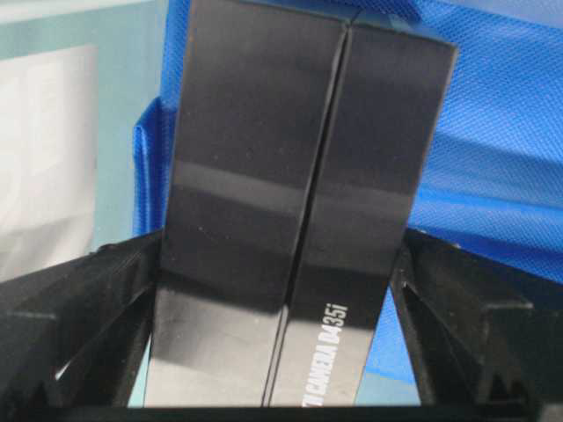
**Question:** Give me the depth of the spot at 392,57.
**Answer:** 108mm

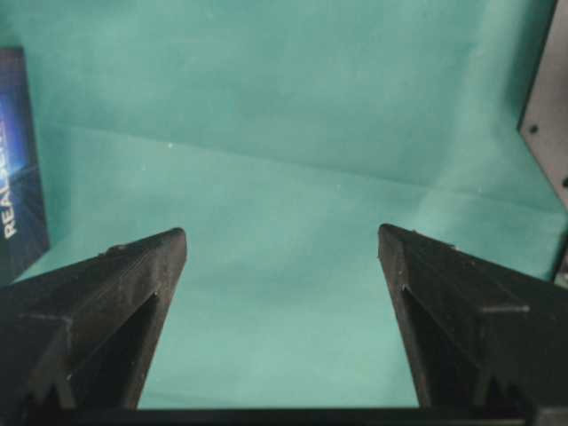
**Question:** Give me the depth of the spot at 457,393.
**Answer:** 116mm

